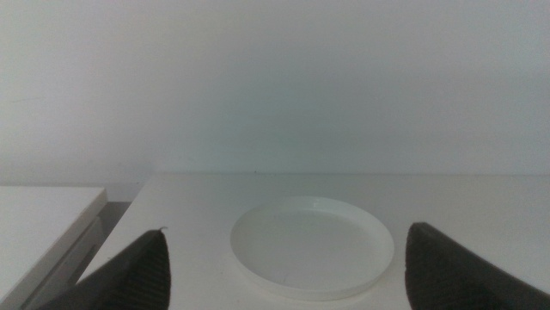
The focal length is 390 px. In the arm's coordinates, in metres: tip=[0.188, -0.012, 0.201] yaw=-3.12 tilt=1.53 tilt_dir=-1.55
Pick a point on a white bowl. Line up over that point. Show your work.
White bowl: pixel (311, 245)
Going straight down, the gripper lands: below the picture
Error right in the picture ≈ 0.049 m
Error up in the picture ≈ 0.286 m
Picture right, in the arm's axes = (cos(yaw), sin(yaw)) = (cos(-3.12), sin(-3.12)) = (-1.000, -0.022)
Picture up, in the arm's axes = (-sin(yaw), cos(yaw)) = (0.022, -1.000)
Move = error right · picture right + error up · picture up = 0.049 · (-1.000, -0.022) + 0.286 · (0.022, -1.000) = (-0.043, -0.287) m
Target = tip + move = (0.188, -0.012) + (-0.043, -0.287) = (0.145, -0.299) m
Length of the move = √((-0.043)² + (-0.287)²) = 0.290 m
Lined up before moving (within 0.02 m)? 0.290 ≥ 0.02, so no
